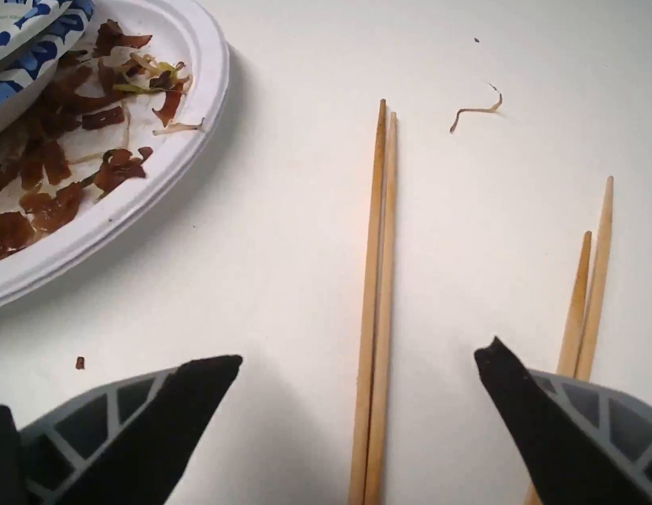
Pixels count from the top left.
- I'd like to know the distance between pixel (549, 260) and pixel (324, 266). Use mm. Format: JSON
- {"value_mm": 112}
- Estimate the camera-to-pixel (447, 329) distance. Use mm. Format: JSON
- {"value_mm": 161}
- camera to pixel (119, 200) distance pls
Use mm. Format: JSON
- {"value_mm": 154}
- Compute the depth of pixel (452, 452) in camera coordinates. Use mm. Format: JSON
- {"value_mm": 136}
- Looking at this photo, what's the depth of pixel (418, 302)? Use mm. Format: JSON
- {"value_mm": 167}
